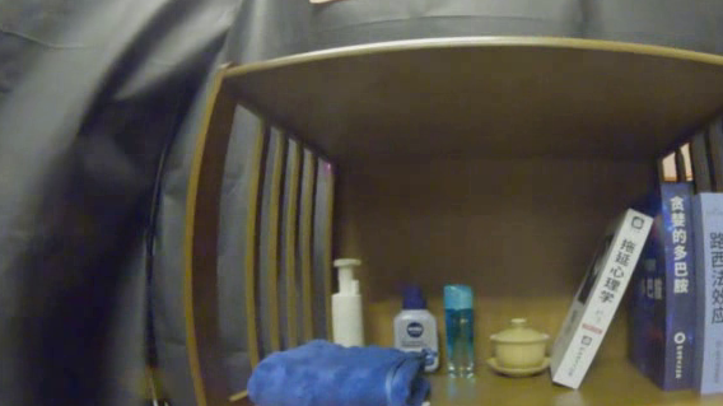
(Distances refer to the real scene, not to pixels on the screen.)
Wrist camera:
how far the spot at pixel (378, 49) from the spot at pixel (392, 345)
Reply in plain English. Straight-line distance, the spot at pixel (378, 49) to the spot at pixel (392, 345): 49.6 cm.
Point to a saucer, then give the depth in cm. (519, 372), 45.8 cm
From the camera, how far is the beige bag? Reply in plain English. I can't find the beige bag in this picture.
